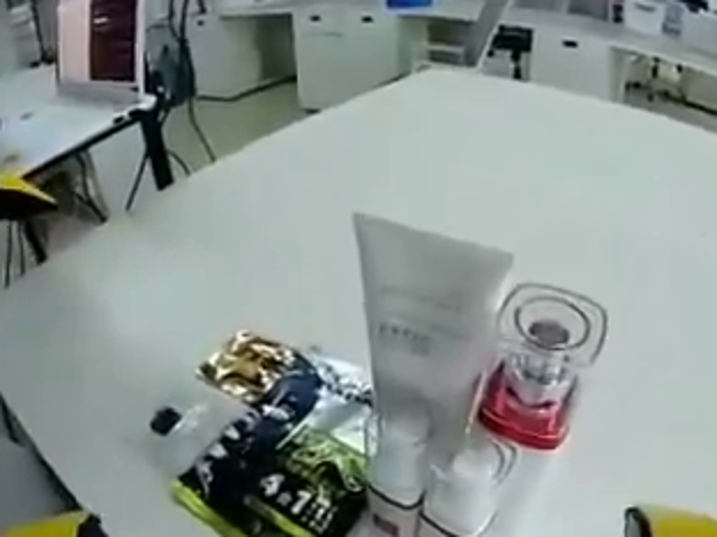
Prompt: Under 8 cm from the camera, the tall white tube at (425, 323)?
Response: no

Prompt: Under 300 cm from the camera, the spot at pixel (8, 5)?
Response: no

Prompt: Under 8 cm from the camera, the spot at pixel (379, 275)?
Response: no

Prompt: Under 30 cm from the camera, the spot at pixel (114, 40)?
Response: no

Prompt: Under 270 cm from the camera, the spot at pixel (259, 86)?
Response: no

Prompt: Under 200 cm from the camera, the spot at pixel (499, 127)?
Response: yes

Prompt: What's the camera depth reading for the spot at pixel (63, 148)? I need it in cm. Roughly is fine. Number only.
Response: 50

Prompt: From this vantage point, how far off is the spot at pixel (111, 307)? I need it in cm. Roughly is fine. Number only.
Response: 44

